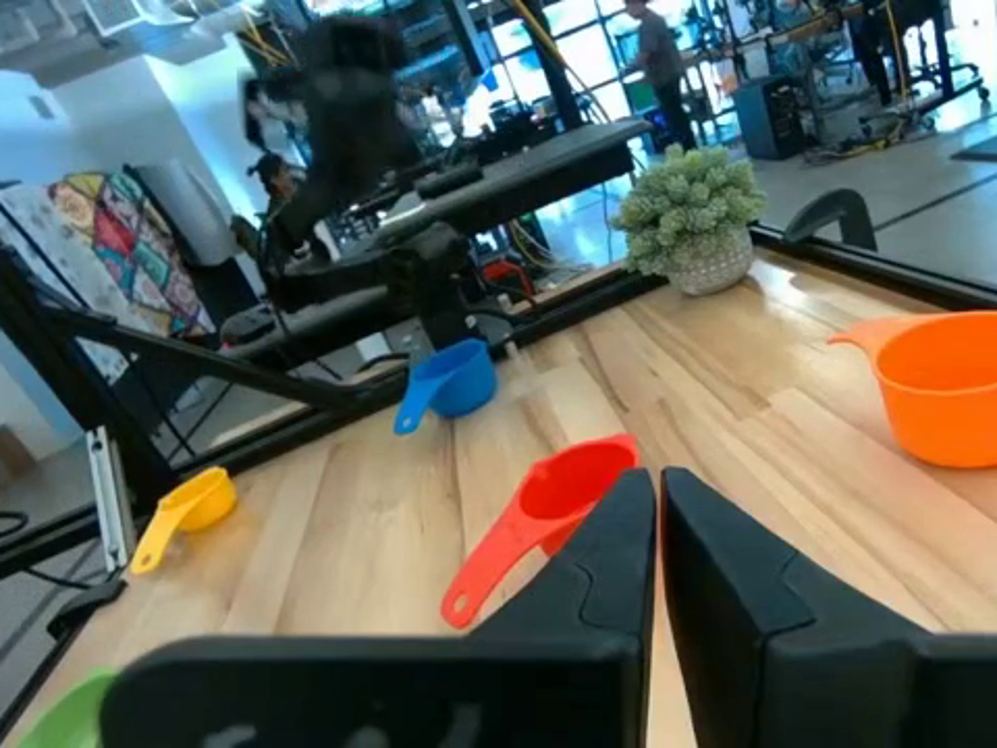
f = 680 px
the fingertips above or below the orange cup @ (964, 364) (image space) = below
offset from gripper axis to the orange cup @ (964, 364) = 19.7 cm to the right; 7.1 cm down
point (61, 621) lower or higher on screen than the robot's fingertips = lower
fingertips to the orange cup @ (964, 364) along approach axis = 26.1 cm
